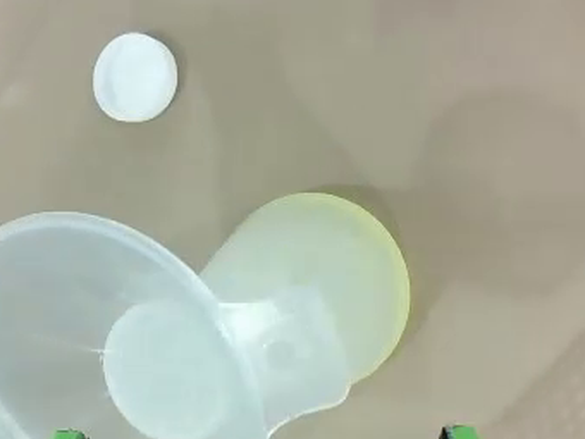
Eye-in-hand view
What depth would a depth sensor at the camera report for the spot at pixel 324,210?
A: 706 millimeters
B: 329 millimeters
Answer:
B
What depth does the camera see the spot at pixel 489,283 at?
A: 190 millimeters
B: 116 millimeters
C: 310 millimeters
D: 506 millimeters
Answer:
C
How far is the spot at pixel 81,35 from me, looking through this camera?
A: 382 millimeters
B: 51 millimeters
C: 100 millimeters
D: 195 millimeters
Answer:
A
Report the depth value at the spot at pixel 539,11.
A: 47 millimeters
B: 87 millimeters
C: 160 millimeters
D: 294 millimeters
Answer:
D
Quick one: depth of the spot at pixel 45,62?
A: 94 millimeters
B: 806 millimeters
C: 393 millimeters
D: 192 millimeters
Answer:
C
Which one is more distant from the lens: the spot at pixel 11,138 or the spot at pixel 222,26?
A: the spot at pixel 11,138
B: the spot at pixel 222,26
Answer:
A
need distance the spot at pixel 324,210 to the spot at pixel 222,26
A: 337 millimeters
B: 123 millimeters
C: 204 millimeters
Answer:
B
